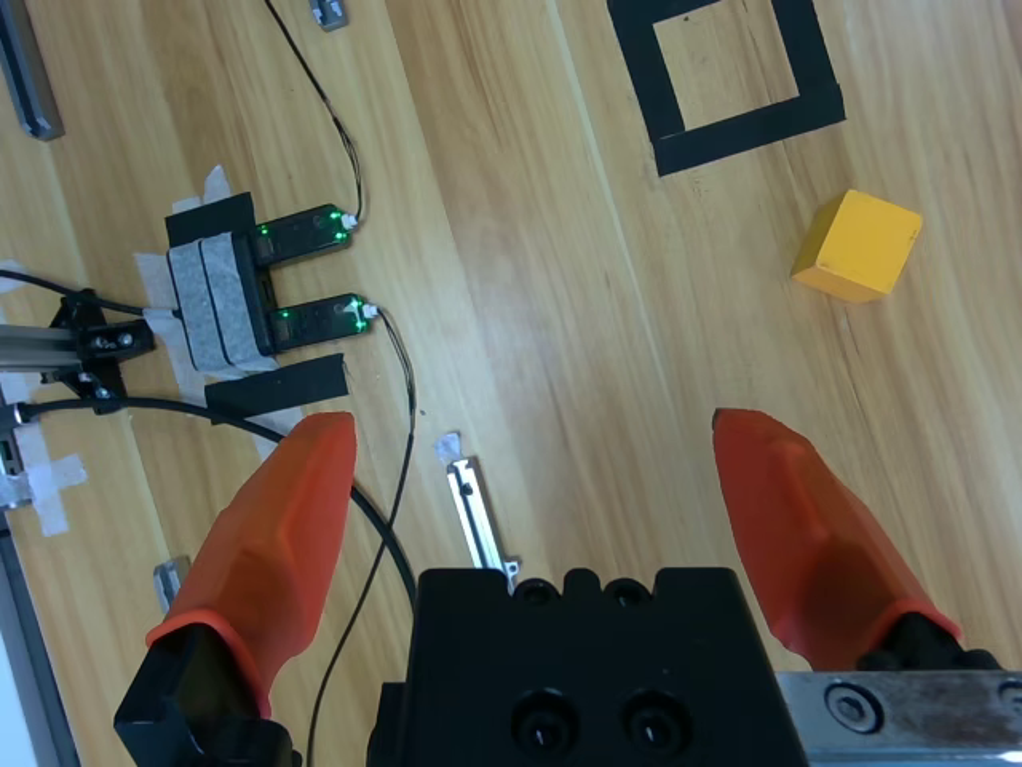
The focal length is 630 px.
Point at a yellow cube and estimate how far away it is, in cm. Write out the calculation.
Location: (859, 240)
Edges: (835, 297), (878, 200)
Size in pixels = sqrt((878 - 835)^2 + (297 - 200)^2) = 106 px
True size ≈ 5.1 cm
Distance = focal length * true size / size in pixels = 630 * 5.1 / 106 = 30.3 cm
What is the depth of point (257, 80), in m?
0.363
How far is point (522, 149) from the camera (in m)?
0.349
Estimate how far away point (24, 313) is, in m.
0.385
